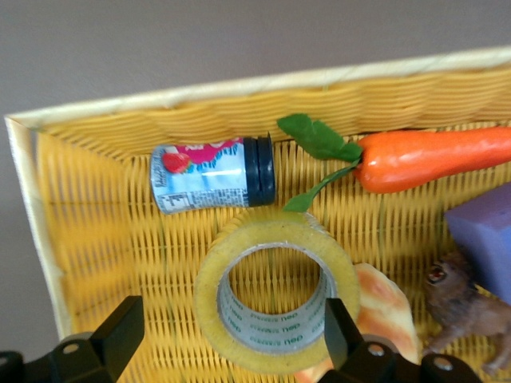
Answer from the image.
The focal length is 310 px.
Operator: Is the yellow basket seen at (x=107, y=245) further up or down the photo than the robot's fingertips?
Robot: up
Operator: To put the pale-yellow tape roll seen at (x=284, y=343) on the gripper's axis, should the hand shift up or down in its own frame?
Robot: down
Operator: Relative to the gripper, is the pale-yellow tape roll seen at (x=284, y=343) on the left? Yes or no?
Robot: no
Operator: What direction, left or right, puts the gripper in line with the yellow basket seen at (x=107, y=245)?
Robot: left
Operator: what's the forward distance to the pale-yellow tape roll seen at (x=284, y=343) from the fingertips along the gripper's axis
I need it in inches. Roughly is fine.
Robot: 2 in
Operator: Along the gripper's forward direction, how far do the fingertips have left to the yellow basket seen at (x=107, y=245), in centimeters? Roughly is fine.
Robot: 7 cm
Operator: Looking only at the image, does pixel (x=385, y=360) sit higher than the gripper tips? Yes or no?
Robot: no
